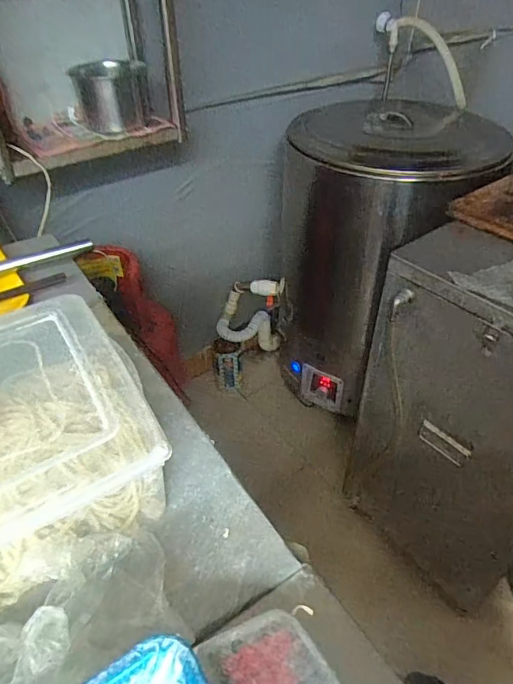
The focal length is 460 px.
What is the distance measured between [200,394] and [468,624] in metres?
0.931

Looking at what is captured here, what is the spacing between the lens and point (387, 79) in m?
1.494

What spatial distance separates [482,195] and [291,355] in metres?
0.678

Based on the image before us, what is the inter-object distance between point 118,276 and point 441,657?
44.53 inches

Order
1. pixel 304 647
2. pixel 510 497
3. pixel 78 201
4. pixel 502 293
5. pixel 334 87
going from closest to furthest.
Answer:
1. pixel 304 647
2. pixel 502 293
3. pixel 510 497
4. pixel 78 201
5. pixel 334 87

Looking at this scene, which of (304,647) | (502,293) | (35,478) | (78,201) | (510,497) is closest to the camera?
(304,647)

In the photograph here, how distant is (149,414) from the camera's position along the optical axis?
383 mm

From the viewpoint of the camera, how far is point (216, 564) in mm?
401

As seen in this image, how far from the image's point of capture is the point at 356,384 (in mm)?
1299

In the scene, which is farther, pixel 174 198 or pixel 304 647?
pixel 174 198

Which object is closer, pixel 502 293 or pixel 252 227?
pixel 502 293

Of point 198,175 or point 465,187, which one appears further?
point 198,175

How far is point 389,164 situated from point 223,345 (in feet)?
2.504

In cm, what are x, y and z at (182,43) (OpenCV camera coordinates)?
(-24.2, -97.9, 151.8)

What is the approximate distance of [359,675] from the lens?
0.348 meters

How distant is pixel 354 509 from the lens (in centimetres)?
122.1

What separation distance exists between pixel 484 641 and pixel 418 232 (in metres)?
0.918

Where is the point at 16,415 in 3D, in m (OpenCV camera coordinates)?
(-0.215, 0.066, 0.415)

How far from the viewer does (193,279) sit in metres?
1.448

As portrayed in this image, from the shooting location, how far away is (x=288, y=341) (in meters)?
1.397

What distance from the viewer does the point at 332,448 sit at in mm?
1408

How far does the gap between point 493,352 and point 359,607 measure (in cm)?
74.0

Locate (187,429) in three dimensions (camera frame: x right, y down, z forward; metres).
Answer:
(-0.075, 0.095, 0.507)
